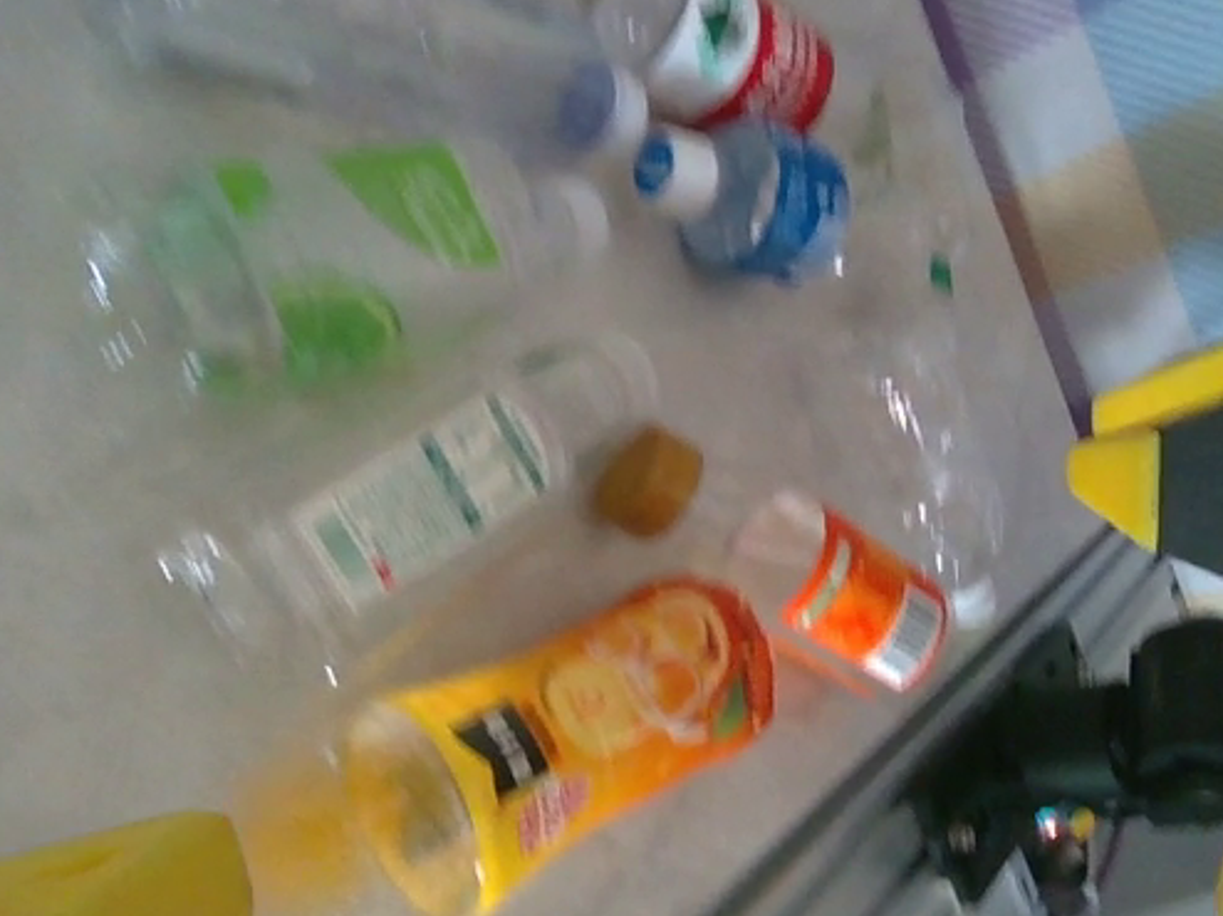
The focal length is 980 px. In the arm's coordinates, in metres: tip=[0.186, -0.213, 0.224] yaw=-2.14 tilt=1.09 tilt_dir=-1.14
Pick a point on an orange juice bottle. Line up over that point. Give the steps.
Orange juice bottle: pixel (528, 763)
Where the gripper would land: (98, 878)
Error right in the image ≈ 0.076 m
Error up in the image ≈ 0.027 m
Image right, in the arm's axes = (cos(yaw), sin(yaw)) = (cos(-2.14), sin(-2.14)) = (-0.539, -0.842)
Image up, in the arm's axes = (-sin(yaw), cos(yaw)) = (0.842, -0.539)
Move = error right × image right + error up × image up = 0.076 × (-0.539, -0.842) + 0.027 × (0.842, -0.539) = (-0.018, -0.079) m
New position = tip + move = (0.186, -0.213) + (-0.018, -0.079) = (0.168, -0.292) m
Distance to move = √((-0.018)² + (-0.079)²) = 0.081 m
Lined up before moving (within 0.02 m)? 0.081 ≥ 0.02, so no
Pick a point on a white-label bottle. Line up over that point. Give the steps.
White-label bottle: pixel (404, 511)
Where the gripper would land: (98, 878)
Error right in the image ≈ 0.033 m
Error up in the image ≈ 0.084 m
Image right, in the arm's axes = (cos(yaw), sin(yaw)) = (cos(-2.14), sin(-2.14)) = (-0.539, -0.842)
Image up, in the arm's axes = (-sin(yaw), cos(yaw)) = (0.842, -0.539)
Move = error right × image right + error up × image up = 0.033 × (-0.539, -0.842) + 0.084 × (0.842, -0.539) = (0.053, -0.073) m
New position = tip + move = (0.186, -0.213) + (0.053, -0.073) = (0.239, -0.286) m
Distance to move = √(0.053² + (-0.073)²) = 0.090 m
Lined up before moving (within 0.02 m)? 0.090 ≥ 0.02, so no
